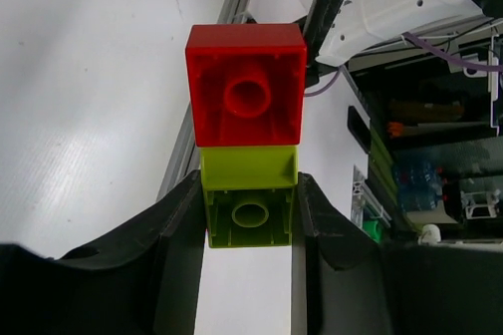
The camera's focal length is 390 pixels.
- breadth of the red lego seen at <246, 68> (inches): 1.2
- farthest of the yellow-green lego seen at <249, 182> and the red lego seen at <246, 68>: yellow-green lego
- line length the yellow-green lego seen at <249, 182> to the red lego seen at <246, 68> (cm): 4.1
